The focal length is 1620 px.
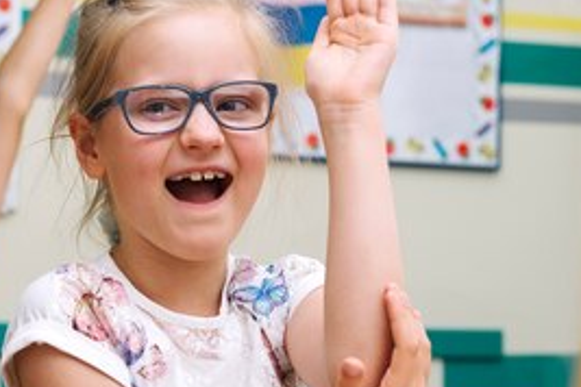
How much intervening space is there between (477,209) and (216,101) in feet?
8.35

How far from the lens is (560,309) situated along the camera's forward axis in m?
4.23

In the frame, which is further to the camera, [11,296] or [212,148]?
[11,296]

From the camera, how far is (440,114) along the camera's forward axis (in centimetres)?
409

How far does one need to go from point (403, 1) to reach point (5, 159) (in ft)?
4.83

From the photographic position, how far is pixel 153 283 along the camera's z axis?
1.65m

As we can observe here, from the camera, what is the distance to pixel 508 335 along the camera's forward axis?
4161mm

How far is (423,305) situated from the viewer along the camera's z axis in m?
4.08

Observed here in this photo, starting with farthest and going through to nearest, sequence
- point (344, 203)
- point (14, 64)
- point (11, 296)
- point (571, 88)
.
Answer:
point (571, 88), point (11, 296), point (14, 64), point (344, 203)

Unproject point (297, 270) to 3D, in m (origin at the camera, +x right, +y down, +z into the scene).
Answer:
(0.01, 0.08, 1.74)

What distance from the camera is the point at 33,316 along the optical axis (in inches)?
61.0

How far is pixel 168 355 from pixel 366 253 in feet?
0.73

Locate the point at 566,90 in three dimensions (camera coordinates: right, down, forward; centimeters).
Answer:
(72, -27, 425)

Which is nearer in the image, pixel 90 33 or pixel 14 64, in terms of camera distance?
pixel 90 33

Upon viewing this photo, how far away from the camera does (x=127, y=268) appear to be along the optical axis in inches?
65.9

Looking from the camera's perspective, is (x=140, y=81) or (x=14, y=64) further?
(x=14, y=64)

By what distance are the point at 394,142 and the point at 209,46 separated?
240cm

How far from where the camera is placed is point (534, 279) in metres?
4.21

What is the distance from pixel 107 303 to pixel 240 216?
17 cm

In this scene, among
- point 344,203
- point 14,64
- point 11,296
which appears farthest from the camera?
point 11,296

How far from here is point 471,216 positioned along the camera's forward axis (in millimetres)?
4134

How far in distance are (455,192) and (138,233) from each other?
99.2 inches

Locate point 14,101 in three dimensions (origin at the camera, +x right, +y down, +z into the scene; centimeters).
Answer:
(-48, -16, 283)
